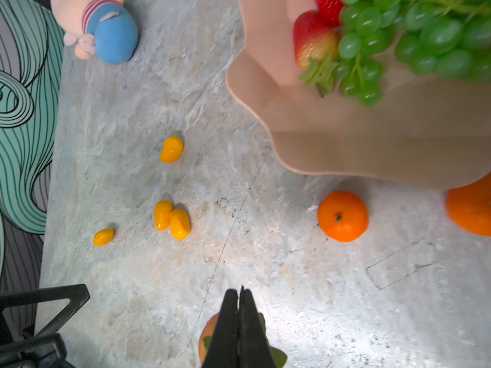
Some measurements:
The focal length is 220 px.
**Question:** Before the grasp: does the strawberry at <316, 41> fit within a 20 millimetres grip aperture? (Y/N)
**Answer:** N.

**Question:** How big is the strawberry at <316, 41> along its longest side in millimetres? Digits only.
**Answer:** 69

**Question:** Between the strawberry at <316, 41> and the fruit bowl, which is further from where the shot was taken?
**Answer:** strawberry

